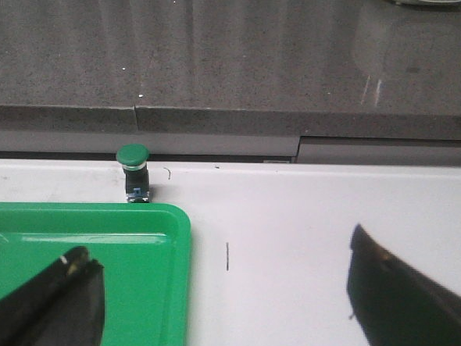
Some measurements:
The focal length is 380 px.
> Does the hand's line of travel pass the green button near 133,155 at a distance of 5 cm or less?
nope
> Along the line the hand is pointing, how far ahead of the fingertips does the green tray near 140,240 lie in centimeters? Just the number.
29.3
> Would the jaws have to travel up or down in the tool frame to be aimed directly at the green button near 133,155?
down
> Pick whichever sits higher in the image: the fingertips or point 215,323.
the fingertips
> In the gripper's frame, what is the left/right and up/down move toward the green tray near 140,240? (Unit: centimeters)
left 9.2 and down 16.9
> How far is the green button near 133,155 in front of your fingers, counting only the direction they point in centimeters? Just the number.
33.4
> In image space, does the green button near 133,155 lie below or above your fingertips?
above
